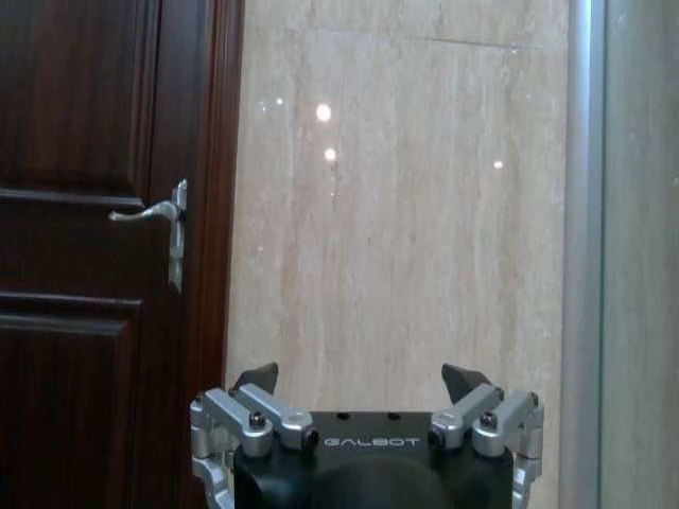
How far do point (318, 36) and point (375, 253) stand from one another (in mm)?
248

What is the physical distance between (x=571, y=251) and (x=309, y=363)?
0.369 m

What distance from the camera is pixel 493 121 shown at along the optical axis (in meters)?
0.495

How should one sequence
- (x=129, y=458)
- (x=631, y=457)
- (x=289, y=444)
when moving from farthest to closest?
(x=129, y=458) → (x=631, y=457) → (x=289, y=444)

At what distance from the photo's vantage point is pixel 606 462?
1.414 ft

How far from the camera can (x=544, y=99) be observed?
1.637ft

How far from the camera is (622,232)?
0.437 metres

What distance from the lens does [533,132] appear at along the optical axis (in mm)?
496

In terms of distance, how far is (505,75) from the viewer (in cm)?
49.9

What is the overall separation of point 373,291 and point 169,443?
384mm

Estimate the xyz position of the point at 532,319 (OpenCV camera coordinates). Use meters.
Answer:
(0.264, 0.062, 0.485)

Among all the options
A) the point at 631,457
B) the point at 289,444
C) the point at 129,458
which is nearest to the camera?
the point at 289,444

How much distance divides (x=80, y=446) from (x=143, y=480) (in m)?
0.112

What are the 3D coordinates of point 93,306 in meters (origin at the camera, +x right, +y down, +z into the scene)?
(-0.411, 0.056, 0.559)

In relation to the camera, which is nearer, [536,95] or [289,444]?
[289,444]

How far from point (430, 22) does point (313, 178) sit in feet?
0.795

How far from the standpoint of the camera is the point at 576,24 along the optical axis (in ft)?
1.638

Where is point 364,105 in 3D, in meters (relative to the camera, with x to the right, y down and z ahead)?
(0.028, -0.166, 0.487)

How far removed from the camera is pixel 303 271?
475 millimetres

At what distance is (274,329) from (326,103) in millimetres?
249

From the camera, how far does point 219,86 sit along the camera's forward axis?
48.3cm

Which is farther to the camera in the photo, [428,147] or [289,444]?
[428,147]

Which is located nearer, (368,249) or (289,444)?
(289,444)
